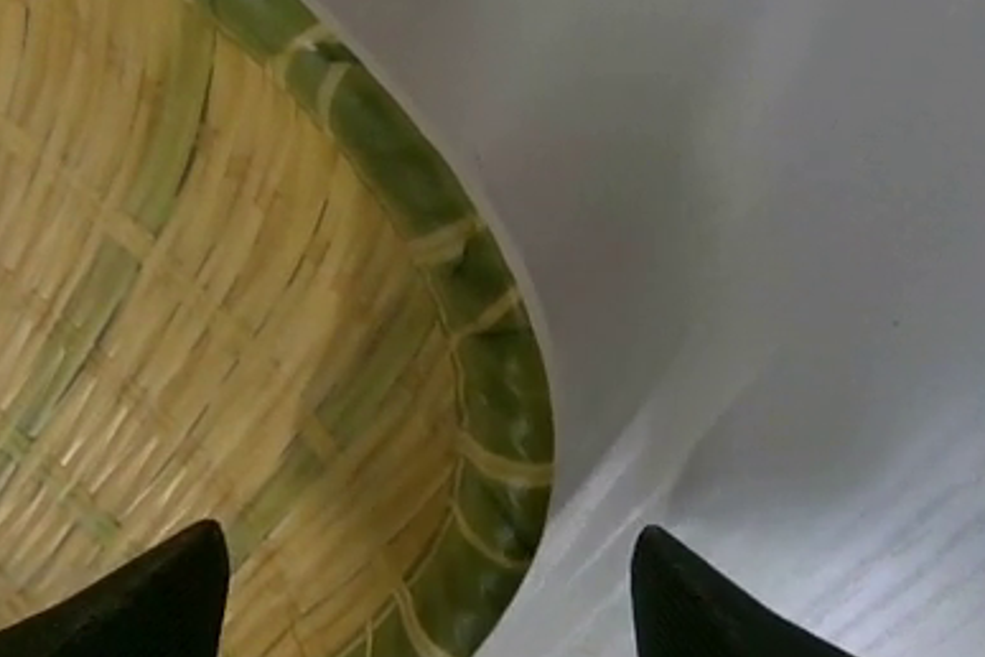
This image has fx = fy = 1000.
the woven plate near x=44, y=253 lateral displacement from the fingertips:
left by 6.3 cm
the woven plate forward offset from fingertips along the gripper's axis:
4.3 cm
